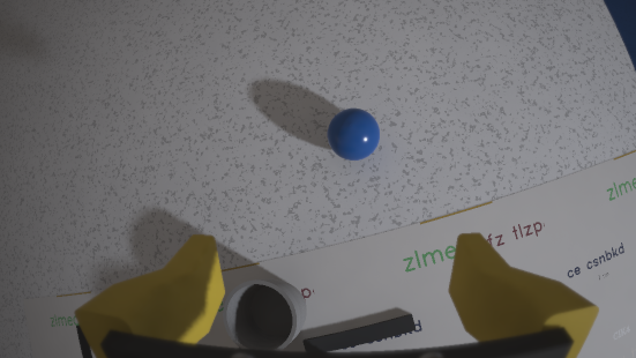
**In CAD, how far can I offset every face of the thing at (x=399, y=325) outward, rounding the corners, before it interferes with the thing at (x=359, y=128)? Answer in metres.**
0.118

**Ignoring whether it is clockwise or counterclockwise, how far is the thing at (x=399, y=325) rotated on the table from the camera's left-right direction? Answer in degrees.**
14

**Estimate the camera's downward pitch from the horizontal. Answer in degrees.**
74

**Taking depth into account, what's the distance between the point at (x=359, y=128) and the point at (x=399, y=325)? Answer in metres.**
0.142

